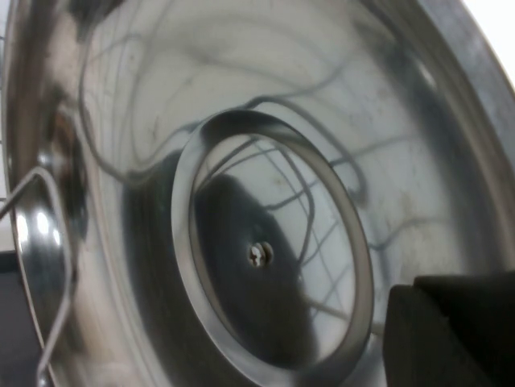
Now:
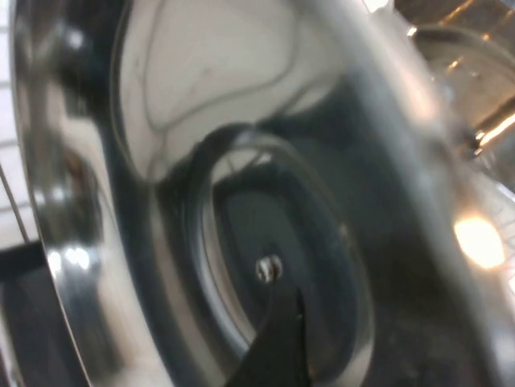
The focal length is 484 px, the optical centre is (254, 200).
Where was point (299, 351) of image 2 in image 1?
on the gripper
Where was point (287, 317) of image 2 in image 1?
on the gripper
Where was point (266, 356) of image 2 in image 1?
on the gripper
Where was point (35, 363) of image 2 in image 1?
out of view
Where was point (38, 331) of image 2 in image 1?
out of view
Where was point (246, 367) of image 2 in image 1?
on the gripper
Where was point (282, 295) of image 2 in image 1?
on the gripper
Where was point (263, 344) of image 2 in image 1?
on the gripper
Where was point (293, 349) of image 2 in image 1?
on the gripper
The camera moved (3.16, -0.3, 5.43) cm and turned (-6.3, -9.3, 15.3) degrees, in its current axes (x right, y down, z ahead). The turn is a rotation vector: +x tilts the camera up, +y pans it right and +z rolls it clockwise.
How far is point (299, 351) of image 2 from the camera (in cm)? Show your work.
In image 1: it moves with the camera, so can't triangulate
Depth ≈ 8.2 cm
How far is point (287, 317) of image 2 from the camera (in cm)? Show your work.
In image 1: it moves with the camera, so can't triangulate
Depth ≈ 9.4 cm
